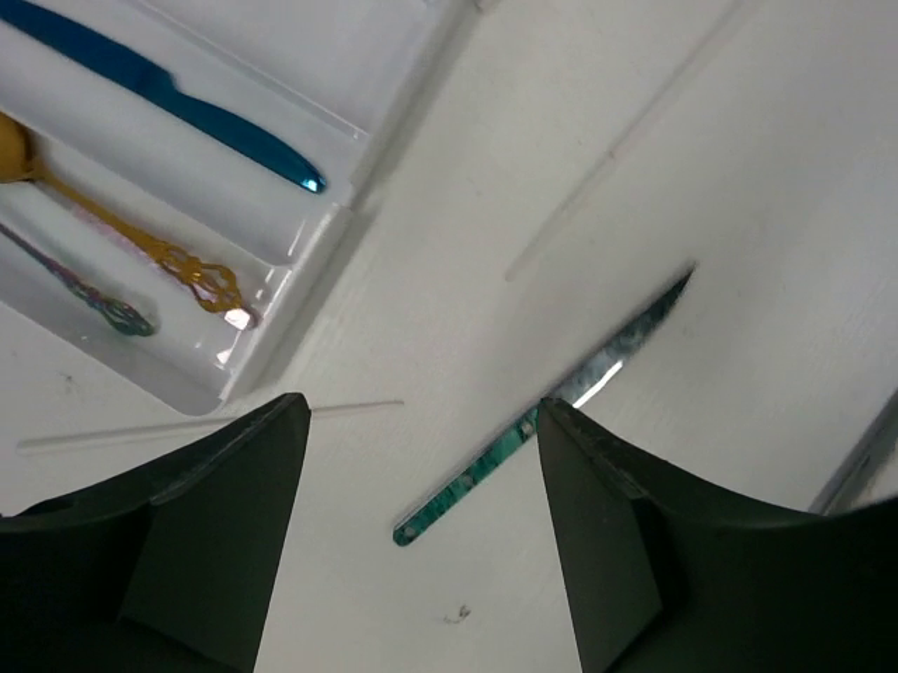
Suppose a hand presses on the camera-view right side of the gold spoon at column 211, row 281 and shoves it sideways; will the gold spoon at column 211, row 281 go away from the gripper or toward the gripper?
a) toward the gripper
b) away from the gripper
b
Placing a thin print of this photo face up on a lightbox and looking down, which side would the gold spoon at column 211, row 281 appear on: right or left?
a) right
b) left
b
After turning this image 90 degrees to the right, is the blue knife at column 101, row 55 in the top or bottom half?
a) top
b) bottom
a
